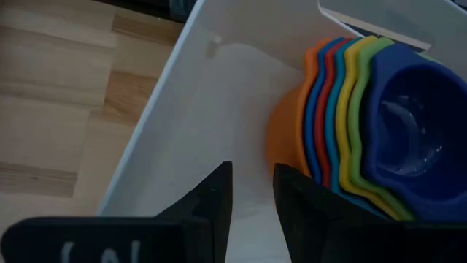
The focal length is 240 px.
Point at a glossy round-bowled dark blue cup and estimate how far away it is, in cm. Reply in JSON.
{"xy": [414, 107], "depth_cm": 10.9}
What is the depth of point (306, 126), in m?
0.102
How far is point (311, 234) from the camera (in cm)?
6.9
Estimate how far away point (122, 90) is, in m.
0.132
